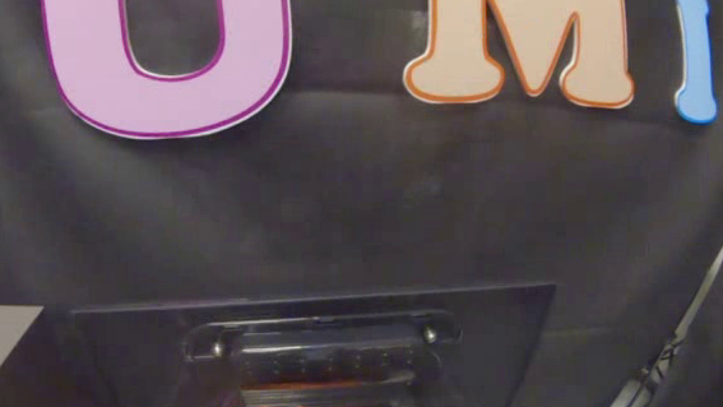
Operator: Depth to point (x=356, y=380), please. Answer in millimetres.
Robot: 302
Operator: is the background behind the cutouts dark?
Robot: yes, it's dark
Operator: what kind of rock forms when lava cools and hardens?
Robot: igneous rock
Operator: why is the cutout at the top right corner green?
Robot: it's actually blue, not green.
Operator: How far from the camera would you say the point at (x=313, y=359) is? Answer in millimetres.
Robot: 284
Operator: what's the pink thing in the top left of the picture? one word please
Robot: letter
